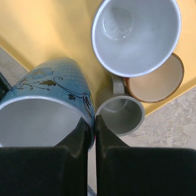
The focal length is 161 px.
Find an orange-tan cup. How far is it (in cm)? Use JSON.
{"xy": [156, 79], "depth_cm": 21.3}
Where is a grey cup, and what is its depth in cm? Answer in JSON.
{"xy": [121, 114], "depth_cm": 24.9}
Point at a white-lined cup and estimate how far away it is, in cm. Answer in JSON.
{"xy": [135, 36], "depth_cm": 17.8}
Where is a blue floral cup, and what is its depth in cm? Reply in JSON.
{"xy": [41, 110], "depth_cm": 17.1}
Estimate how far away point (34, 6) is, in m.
0.18
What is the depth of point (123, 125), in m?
0.23
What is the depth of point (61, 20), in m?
0.19
